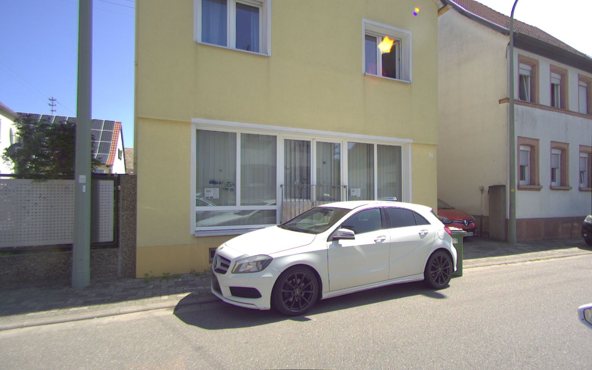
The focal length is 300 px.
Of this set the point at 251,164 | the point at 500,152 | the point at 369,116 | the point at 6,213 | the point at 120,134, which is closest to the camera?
the point at 6,213

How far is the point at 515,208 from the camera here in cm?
1036

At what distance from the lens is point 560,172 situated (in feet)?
38.4

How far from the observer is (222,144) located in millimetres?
6627

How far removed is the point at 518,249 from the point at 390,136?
4.81 meters

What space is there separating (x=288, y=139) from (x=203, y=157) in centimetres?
205

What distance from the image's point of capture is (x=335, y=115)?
23.9 ft

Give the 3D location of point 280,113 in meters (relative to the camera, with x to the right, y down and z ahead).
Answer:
(-0.39, -1.55, 6.67)

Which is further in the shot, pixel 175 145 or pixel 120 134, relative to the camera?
pixel 120 134

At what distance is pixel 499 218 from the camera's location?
33.2ft

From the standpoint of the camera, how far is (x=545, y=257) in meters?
7.75

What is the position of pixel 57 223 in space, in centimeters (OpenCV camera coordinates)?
(-417, 60, 527)

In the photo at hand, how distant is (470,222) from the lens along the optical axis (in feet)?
32.2

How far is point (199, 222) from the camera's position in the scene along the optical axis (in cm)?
641

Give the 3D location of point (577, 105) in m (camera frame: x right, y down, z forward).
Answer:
(11.41, -3.21, 12.41)

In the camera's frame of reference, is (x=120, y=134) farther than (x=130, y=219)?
Yes

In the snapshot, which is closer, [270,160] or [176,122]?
[176,122]

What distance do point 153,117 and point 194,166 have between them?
3.86 feet

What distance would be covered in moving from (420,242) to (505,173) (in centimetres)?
732

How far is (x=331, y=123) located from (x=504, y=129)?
6.86 m

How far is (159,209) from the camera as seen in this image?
5.73m

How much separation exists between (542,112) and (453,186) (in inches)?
152

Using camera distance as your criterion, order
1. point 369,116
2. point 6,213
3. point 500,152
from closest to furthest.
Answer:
point 6,213, point 369,116, point 500,152
